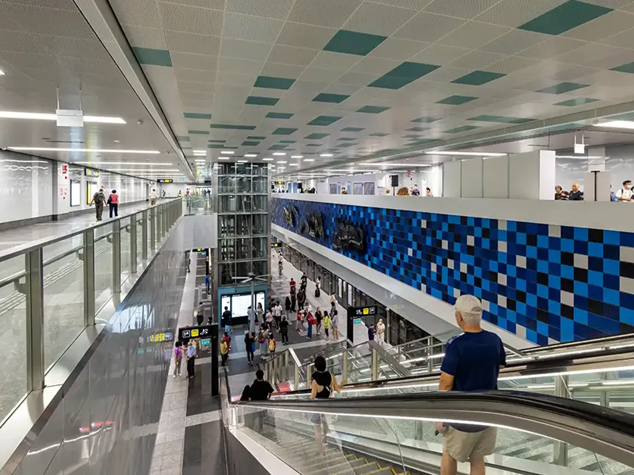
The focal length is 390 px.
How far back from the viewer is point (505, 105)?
814cm

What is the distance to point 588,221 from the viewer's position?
23.3ft

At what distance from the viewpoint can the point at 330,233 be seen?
20.1m

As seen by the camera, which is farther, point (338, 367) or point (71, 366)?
point (338, 367)

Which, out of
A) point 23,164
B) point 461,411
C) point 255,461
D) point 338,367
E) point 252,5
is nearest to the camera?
point 461,411

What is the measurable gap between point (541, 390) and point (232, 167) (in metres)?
18.8

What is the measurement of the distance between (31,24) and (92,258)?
2.33 m

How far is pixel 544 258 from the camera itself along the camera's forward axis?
26.5 ft

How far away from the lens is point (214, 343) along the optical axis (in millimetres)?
11896

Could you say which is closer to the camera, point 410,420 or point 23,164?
point 410,420

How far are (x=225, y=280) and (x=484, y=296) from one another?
13.7 m

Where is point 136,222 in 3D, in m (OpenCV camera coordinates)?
(-3.31, -0.27, 7.00)

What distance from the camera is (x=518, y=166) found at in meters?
8.74

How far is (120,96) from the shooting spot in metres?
6.04

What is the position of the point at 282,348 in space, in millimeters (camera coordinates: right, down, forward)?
(-1412, 4538, 15684)

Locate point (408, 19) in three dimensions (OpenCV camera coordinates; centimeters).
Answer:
(100, -239, 423)

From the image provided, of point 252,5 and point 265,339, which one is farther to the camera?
point 265,339

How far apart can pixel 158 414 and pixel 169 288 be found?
16.5ft

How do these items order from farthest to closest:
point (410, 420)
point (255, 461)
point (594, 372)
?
point (255, 461) > point (594, 372) > point (410, 420)

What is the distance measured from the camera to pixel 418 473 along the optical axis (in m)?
2.41

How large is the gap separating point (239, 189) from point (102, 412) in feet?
55.6

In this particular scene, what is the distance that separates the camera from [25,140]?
1010 cm

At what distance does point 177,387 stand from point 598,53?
43.7 ft
